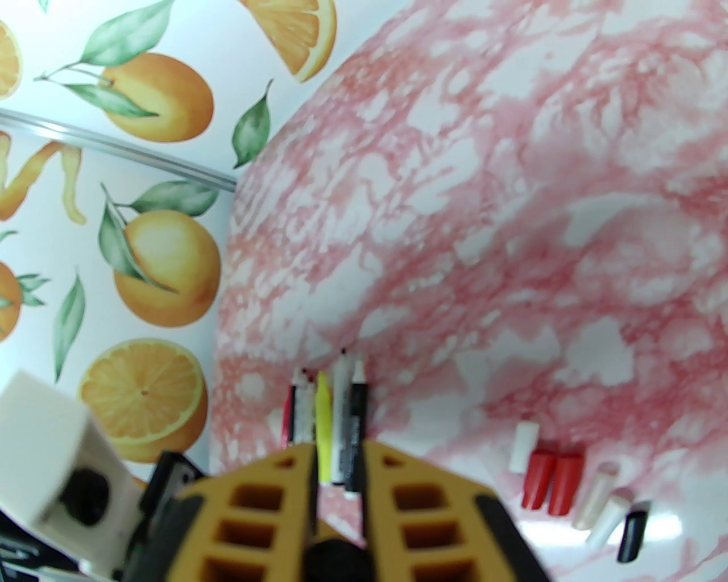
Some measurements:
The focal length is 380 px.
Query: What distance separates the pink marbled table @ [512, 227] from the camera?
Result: 9.9 in
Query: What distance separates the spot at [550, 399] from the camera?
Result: 7.7 in
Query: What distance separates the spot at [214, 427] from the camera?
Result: 25.5 in
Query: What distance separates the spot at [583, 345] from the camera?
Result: 7.4 in
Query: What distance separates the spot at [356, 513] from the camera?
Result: 11.9 in
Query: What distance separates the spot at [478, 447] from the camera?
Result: 9.0 in
